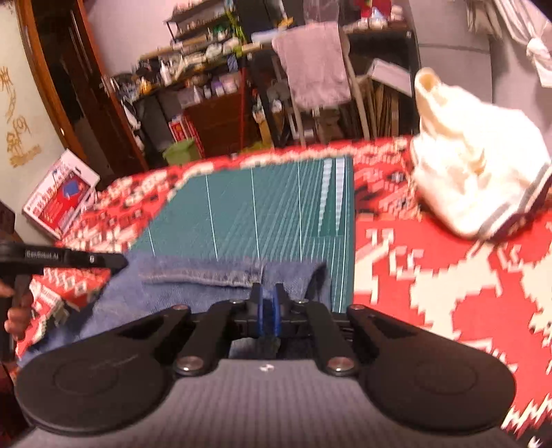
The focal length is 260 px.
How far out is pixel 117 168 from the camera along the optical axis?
257.1cm

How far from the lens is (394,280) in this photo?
19.3cm

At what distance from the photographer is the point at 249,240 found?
0.938ft

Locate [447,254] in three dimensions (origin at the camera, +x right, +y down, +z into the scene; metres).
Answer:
(0.164, 0.024, 0.190)

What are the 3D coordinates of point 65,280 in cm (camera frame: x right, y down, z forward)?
(-34.7, 9.1, 33.5)

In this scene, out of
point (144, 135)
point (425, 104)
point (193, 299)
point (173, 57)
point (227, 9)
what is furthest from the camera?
point (144, 135)

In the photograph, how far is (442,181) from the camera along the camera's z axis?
19.6 centimetres

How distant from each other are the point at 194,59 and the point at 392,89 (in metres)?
1.328

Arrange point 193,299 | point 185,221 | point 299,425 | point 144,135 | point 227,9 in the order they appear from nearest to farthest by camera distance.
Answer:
point 299,425 → point 193,299 → point 185,221 → point 227,9 → point 144,135

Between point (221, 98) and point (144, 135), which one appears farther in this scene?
point (144, 135)

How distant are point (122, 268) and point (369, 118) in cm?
144.8

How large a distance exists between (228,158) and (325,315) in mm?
468

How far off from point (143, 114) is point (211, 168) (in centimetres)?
227.4

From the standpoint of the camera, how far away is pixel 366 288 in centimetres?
19.5

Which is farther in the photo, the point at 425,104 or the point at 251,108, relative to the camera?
the point at 251,108

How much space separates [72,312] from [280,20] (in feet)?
5.942

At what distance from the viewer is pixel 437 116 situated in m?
0.240

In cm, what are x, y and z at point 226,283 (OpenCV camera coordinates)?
(-3.1, 4.3, 19.7)

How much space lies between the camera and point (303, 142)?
4.307 ft

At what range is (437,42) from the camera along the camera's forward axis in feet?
2.801

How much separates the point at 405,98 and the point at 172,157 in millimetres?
1649

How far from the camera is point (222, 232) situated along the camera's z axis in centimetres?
31.2

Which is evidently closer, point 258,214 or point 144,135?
point 258,214
